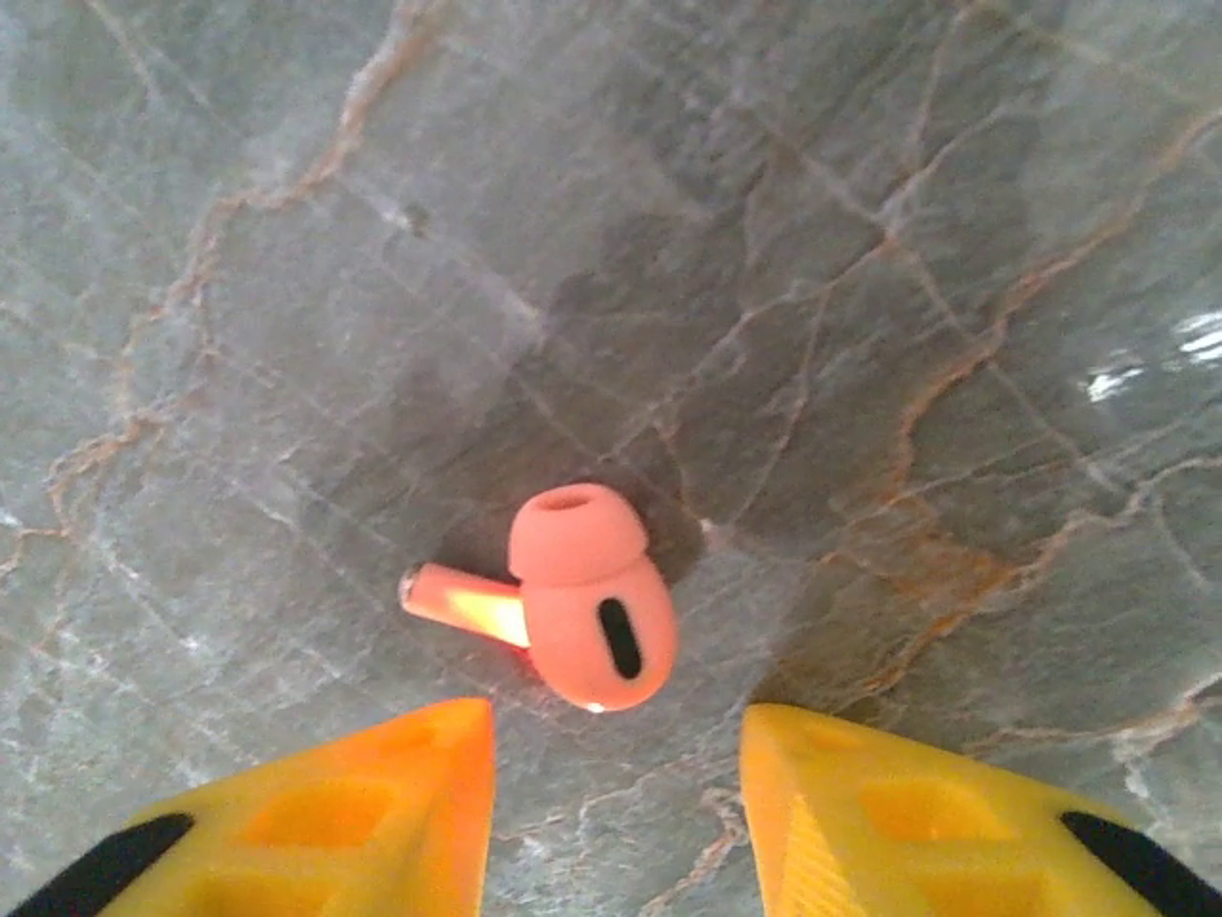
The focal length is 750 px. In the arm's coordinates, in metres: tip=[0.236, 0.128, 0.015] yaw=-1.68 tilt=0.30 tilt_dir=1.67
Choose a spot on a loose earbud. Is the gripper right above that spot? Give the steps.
Loose earbud: pixel (583, 612)
Going straight down, the gripper lands at: (625, 721)
Offset right in the image ~ -0.003 m
Offset up in the image ~ 0.025 m
Image right, in the arm's axes = (cos(yaw), sin(yaw)) = (cos(-1.68), sin(-1.68)) = (-0.109, -0.994)
Image up, in the arm's axes = (-sin(yaw), cos(yaw)) = (0.994, -0.109)
Move = offset right * image right + offset up * image up = -0.003 * (-0.109, -0.994) + 0.025 * (0.994, -0.109) = (0.025, 0.000) m
Target = tip + move = (0.236, 0.128) + (0.025, 0.000) = (0.261, 0.128) m
Length of the move = sqrt(0.025**2 + 0.000**2) = 0.025 m
Lined up (within 0.02 m)? 0.025 >= 0.02, so no
